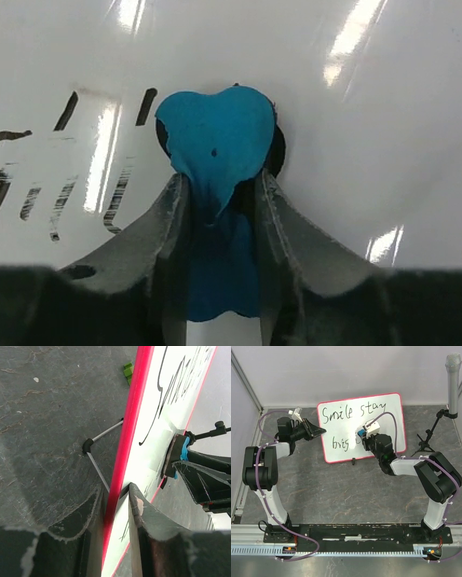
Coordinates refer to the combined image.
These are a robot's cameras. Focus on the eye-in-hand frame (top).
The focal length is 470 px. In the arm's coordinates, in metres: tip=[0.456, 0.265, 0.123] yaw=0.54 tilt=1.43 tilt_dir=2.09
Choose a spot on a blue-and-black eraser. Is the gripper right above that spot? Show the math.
Blue-and-black eraser: at (218, 141)
Where the gripper would land: (224, 183)
Offset right in the picture ~ -0.004 m
Offset up in the picture ~ 0.006 m
Picture right, in the arm's axes = (cos(yaw), sin(yaw)) = (cos(0.54), sin(0.54)) = (0.858, 0.514)
Picture up, in the arm's axes = (-sin(yaw), cos(yaw)) = (-0.514, 0.858)
Move = offset right * picture right + offset up * picture up = -0.004 * (0.858, 0.514) + 0.006 * (-0.514, 0.858) = (-0.007, 0.003) m
New position = tip + move = (0.456, 0.265) + (-0.007, 0.003) = (0.449, 0.268) m
Distance to move = sqrt((-0.007)**2 + 0.003**2) = 0.008 m
Lined up (within 0.02 m)? 0.008 < 0.02, so yes
